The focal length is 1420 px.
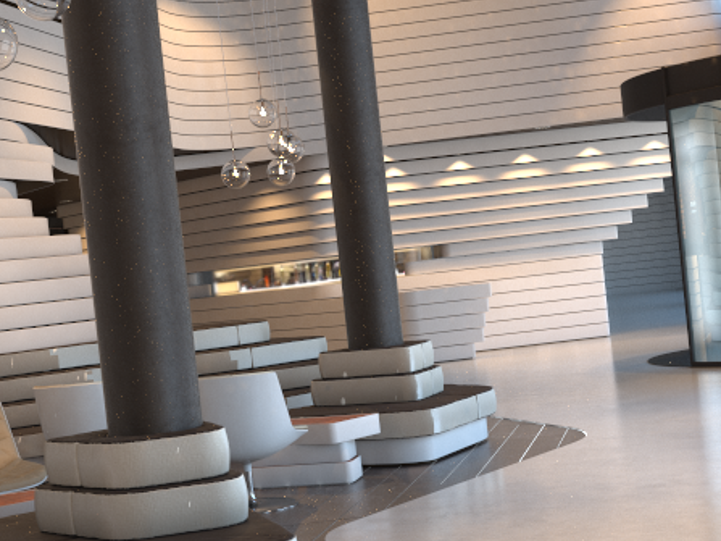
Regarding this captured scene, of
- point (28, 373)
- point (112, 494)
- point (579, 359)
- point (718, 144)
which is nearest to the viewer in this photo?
point (112, 494)

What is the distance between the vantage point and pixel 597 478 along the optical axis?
25.5ft

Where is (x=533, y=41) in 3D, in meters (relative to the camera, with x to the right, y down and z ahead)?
(2.03, -2.74, 17.66)

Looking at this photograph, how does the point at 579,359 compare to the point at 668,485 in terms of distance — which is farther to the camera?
the point at 579,359

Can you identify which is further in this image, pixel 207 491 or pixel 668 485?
pixel 668 485

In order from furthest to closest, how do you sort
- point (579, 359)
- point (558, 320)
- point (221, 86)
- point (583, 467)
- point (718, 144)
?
point (558, 320)
point (221, 86)
point (579, 359)
point (718, 144)
point (583, 467)

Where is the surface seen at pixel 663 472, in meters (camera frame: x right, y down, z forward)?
(1.59, 1.07, 7.78)

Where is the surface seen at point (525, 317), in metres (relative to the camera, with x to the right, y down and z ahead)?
(2.12, 0.62, 19.12)

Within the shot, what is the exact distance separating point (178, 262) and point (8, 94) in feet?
24.2

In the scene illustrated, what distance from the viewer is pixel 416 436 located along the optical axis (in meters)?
8.86

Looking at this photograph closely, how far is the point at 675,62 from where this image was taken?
17690mm

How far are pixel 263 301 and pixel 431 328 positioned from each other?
2.62m

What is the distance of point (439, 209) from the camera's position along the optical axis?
18.5 m

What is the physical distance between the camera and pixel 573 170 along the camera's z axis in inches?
738

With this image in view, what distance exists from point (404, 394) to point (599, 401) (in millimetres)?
2718

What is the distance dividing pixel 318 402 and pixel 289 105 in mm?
8521

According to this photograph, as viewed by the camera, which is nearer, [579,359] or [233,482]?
[233,482]

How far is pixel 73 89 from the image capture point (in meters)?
5.41

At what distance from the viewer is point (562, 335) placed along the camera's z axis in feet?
63.1

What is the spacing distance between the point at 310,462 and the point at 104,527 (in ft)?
11.3

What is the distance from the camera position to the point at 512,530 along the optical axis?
6521 mm

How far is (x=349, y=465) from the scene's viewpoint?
8.42 meters

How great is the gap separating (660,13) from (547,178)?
2445mm
